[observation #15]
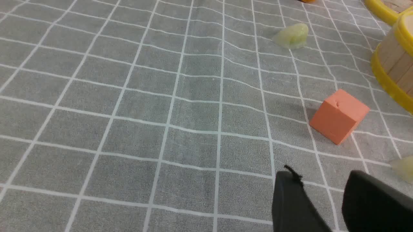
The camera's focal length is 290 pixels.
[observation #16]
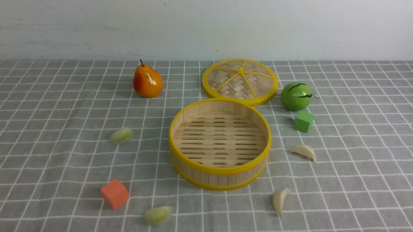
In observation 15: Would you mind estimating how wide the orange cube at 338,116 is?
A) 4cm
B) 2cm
A
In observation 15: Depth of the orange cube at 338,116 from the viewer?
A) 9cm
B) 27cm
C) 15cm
B
